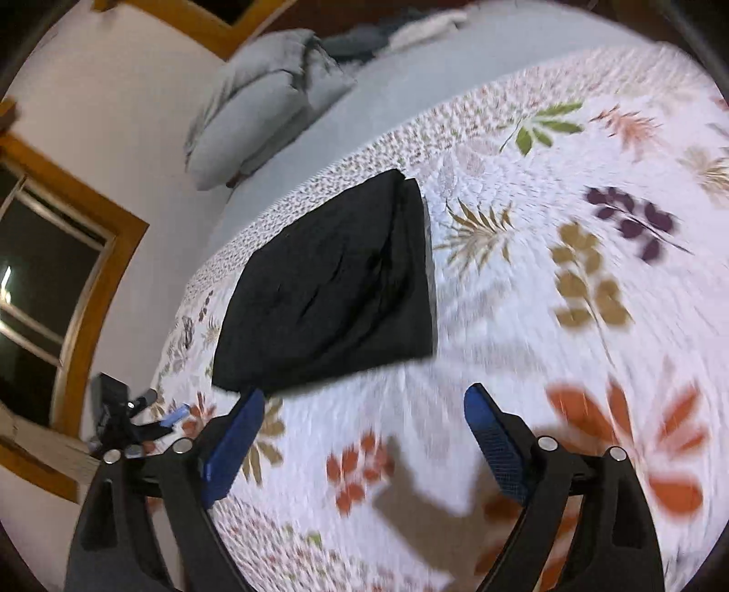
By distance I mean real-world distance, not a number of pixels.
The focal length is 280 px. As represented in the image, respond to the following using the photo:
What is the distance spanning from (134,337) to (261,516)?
144.0cm

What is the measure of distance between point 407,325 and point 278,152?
105.2 centimetres

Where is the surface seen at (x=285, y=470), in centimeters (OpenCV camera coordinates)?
(-8.8, 18.2, 27.0)

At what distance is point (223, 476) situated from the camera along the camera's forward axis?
2.74 inches

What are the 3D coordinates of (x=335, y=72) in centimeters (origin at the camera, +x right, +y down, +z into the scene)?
(-10.7, -89.8, 76.9)

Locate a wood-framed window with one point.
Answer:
(55, 255)

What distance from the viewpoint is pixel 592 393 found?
130mm

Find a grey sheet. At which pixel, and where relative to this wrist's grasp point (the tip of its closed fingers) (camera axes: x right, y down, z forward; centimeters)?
(378, 105), offset (3.8, -55.5, 44.1)

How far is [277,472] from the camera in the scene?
10.88 inches

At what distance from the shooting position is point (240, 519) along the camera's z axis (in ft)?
0.918

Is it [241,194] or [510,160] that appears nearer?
[510,160]

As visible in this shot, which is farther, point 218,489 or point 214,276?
point 214,276

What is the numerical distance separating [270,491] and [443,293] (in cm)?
29.8

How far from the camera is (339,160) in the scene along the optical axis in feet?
1.842

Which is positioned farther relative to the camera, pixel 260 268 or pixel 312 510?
pixel 260 268

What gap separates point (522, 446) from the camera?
71mm

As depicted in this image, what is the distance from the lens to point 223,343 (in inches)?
13.85

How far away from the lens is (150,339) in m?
1.225

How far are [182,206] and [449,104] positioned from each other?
69.89 inches
